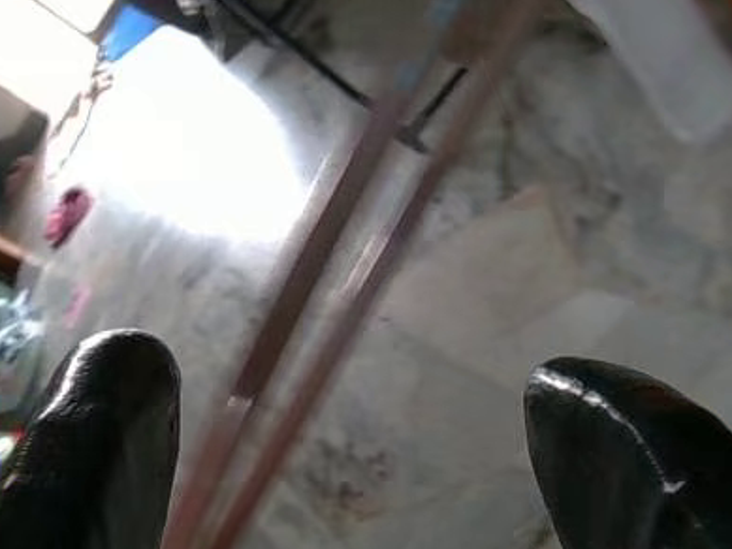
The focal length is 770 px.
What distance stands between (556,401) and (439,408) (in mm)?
970

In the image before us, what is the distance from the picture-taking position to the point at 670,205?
0.957m

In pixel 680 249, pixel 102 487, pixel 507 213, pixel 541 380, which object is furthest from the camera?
pixel 507 213

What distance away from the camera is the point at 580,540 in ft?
0.293

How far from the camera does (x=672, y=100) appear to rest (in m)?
0.959

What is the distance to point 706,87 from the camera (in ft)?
3.124

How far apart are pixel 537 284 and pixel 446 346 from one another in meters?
0.154

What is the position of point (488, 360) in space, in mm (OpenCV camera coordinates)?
(163, 116, 1027)

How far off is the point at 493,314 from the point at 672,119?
328 millimetres

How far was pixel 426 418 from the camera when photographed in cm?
105.4

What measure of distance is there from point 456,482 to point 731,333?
0.365 meters

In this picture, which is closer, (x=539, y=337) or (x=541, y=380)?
(x=541, y=380)

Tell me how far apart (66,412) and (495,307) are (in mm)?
1009

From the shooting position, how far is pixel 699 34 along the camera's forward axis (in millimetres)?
905

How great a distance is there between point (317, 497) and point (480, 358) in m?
0.330

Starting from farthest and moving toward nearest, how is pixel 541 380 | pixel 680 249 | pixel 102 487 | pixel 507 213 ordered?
pixel 507 213, pixel 680 249, pixel 541 380, pixel 102 487

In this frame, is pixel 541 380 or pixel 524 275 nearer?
pixel 541 380

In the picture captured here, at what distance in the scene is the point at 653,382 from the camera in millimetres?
85

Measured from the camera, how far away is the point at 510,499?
0.906 metres

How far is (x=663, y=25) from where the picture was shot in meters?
0.887

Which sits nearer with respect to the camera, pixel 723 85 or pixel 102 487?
pixel 102 487

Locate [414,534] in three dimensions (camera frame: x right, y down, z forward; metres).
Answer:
(0.064, 0.340, 0.975)

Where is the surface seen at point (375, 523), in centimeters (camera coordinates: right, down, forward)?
(1.3, 34.3, 102.6)
